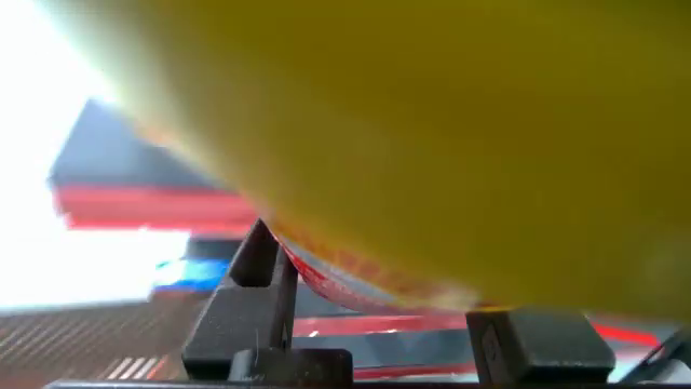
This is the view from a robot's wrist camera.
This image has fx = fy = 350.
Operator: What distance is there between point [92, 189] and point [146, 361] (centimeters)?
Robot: 16
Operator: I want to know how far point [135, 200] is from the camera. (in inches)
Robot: 11
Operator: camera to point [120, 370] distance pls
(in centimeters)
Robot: 32
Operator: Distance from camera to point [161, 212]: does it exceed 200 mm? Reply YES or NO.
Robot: YES
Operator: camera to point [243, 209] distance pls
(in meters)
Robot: 0.31
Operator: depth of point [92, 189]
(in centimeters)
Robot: 27
